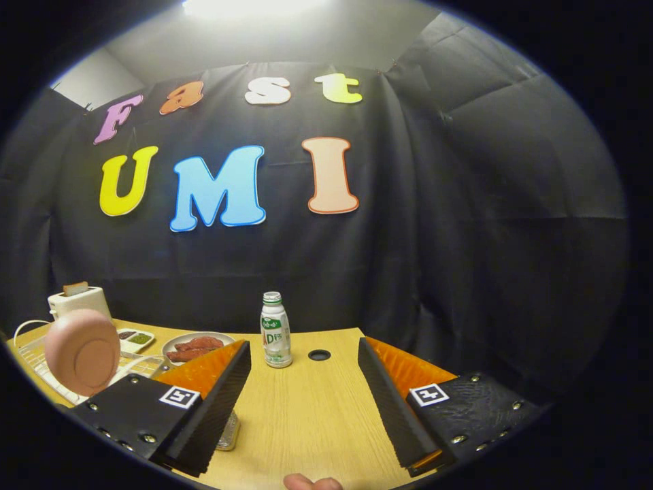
Input: Of the spot at pixel (372,109) and the wooden table at (300,415), which lies nearer to the camera?
Output: the wooden table at (300,415)
Input: what depth is the small sauce dish at (135,338) at
Output: ~41.0 centimetres
Input: How far away from the viewer does the white-and-green bottle at (275,330) sit?
Output: ~40.9 centimetres
Input: Tell me the distance from the viewpoint to the spot at pixel (289,263).
Output: ~64.3 centimetres
